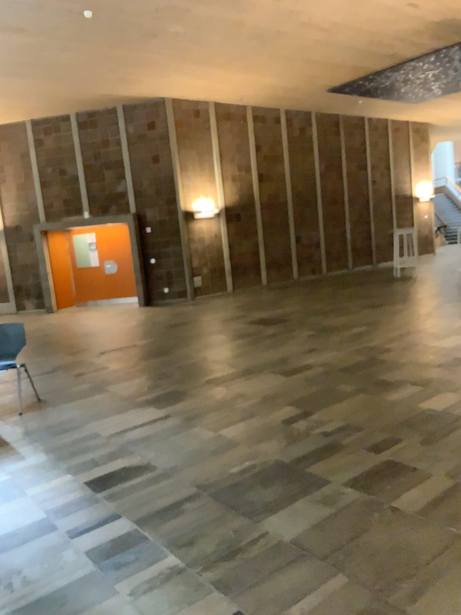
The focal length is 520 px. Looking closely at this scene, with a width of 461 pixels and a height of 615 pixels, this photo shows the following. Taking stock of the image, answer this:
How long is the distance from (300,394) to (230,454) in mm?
1283

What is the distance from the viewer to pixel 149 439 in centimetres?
387

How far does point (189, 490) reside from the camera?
3.04m

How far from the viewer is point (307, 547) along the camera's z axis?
2.39 metres

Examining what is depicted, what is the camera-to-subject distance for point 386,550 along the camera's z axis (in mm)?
2326

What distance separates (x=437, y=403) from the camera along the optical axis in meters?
4.02

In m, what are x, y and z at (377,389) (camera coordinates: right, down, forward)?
(1.28, 0.73, 4.51)

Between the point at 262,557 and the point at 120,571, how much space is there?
650 millimetres

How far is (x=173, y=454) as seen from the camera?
11.7 feet

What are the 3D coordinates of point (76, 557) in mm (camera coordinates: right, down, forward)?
(-746, 1213, 2484)

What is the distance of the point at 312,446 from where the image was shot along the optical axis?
3.48 metres

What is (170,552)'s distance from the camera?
96.6 inches

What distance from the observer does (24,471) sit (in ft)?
11.6

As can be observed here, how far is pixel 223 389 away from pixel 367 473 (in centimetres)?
209

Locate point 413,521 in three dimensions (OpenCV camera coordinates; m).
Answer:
(0.89, 1.06, 2.53)

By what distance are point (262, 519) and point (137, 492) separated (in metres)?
0.82
